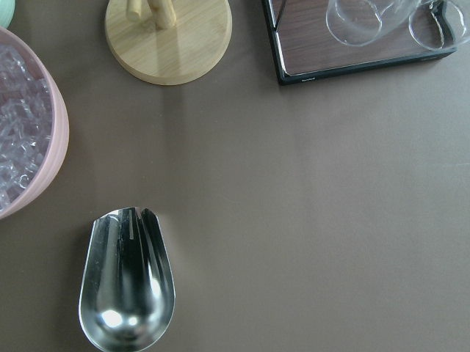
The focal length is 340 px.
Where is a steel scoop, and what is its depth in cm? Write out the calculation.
Pixel: (126, 304)
Edges: (82, 279), (172, 279)
Size in the image = 172 − 82 = 90 px
Actual size ≈ 9.4 cm
Distance from the camera = focal length × actual size ÷ size in the image = 340 × 9.4 ÷ 90 = 35.5 cm
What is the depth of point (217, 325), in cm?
38.3
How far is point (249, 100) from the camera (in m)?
0.411
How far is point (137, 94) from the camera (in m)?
0.410
